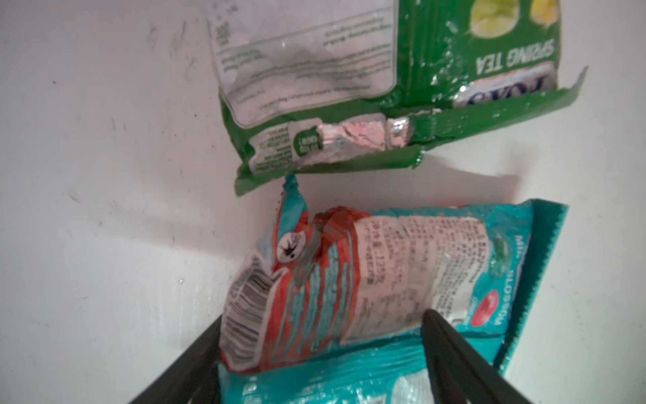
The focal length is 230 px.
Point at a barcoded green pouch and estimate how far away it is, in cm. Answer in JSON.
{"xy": [353, 85], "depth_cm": 7.4}
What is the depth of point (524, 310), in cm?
9.1
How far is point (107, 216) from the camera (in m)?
0.106
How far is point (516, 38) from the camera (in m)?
0.074
